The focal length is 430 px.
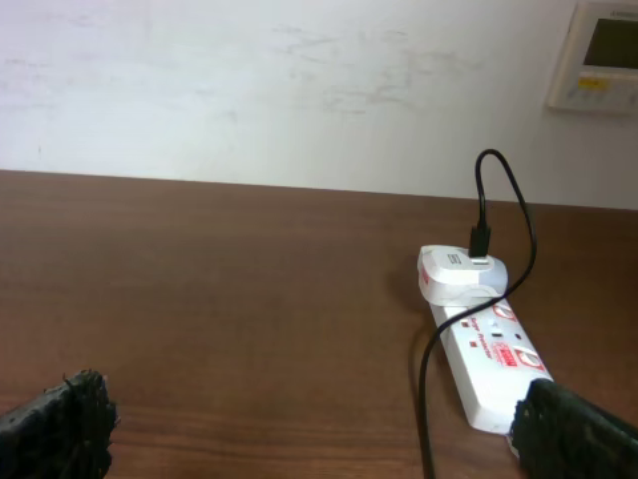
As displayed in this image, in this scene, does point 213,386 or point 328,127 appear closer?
point 213,386

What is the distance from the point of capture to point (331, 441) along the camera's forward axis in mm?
275

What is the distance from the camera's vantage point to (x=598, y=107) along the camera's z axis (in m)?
0.564

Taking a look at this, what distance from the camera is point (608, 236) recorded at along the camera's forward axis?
0.565m

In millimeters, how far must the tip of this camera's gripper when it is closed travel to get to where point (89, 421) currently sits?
47

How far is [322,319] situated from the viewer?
37.7 cm

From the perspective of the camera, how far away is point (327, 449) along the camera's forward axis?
0.269m

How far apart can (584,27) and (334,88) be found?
1.018ft

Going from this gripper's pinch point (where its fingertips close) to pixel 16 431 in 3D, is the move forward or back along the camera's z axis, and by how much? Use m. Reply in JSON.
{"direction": "back", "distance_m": 0.028}

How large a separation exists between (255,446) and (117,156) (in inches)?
18.78

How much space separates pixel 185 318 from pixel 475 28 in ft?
1.566

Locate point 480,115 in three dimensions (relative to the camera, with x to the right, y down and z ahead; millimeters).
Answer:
(218, -168, 579)

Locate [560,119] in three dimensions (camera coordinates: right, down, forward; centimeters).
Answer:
(32.8, -16.4, 58.3)

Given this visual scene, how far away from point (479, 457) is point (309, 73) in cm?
46.3

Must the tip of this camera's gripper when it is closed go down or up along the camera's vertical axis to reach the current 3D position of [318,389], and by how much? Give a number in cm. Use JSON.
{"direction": "down", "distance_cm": 7.3}

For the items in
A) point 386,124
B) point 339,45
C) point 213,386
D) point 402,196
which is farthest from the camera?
point 402,196

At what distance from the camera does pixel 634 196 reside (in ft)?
2.092

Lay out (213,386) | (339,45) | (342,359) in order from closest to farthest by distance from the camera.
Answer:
(213,386) → (342,359) → (339,45)

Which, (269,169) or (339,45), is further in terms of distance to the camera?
(269,169)

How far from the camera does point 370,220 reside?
0.552m

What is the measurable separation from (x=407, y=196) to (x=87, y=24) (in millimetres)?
468

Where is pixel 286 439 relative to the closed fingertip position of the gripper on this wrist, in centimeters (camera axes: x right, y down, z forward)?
(-2.0, 9.2, 17.8)

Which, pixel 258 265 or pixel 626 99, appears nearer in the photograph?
pixel 258 265

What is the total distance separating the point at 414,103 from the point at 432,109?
27 millimetres

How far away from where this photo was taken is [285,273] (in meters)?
0.436

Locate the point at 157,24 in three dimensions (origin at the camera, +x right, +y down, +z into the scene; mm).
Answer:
(-197, -262, 522)

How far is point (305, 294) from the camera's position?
0.407 m
